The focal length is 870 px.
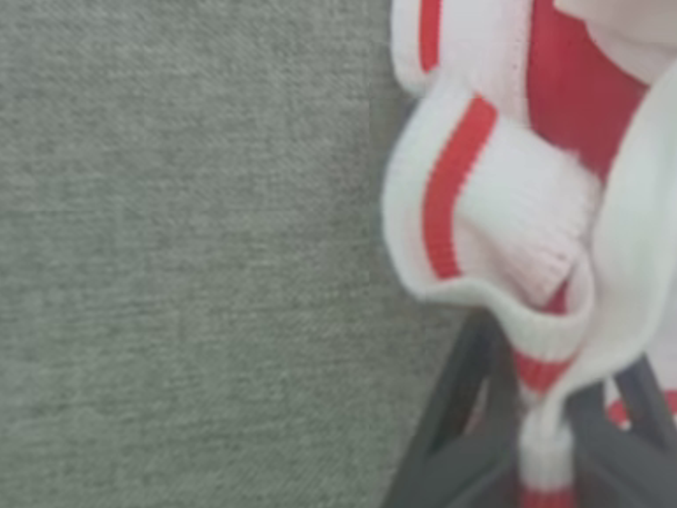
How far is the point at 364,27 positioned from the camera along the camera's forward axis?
5.86 inches

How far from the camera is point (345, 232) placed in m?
0.145

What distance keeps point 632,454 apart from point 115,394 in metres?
0.089

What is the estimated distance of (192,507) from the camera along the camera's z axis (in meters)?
0.141

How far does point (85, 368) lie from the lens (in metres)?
0.142

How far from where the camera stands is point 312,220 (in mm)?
145

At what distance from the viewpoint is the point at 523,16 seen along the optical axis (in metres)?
0.144

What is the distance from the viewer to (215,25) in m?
0.148

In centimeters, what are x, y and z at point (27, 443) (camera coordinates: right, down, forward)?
(-4.3, 2.8, 14.1)

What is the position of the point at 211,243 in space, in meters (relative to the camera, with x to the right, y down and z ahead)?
(-0.019, -0.002, 0.145)

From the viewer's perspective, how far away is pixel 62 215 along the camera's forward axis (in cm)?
14.5

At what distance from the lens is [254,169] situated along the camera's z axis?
0.146 meters

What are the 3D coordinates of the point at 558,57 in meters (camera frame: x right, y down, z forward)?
(0.036, -0.034, 0.143)
